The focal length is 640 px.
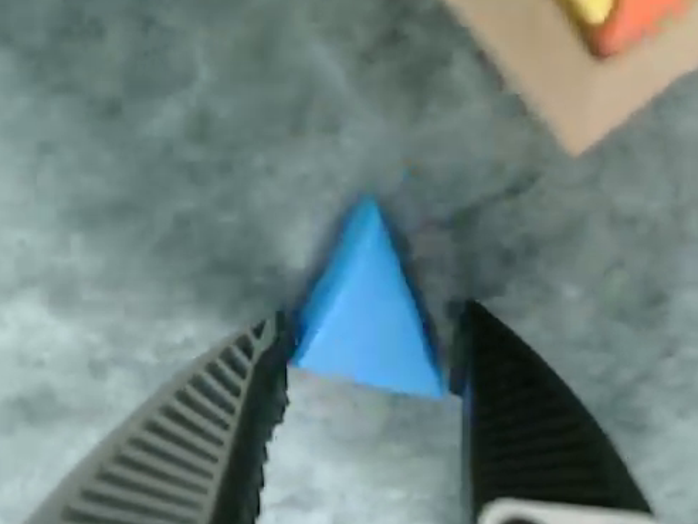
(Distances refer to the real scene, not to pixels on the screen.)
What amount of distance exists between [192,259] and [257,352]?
19mm

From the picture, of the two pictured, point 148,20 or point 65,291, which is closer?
point 148,20

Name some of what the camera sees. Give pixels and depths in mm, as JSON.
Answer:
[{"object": "small blue triangle", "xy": [366, 311], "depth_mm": 110}]

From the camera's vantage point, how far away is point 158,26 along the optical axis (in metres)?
0.086

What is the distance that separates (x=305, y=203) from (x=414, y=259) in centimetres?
2.3

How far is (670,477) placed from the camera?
6.40 inches

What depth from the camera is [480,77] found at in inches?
3.75

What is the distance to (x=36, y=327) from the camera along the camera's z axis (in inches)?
4.48

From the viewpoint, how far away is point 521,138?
0.102 metres

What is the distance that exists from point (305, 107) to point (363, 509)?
0.104 m

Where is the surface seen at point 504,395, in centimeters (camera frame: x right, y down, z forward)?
(2.4, 2.1, 10.0)

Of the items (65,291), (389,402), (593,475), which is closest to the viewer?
(593,475)

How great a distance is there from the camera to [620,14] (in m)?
0.081

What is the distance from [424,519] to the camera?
0.532ft

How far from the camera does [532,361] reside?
107 millimetres

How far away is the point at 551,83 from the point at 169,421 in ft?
0.236

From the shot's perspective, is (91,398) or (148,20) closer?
(148,20)

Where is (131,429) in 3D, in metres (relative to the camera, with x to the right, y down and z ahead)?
(-0.031, 0.024, 0.092)
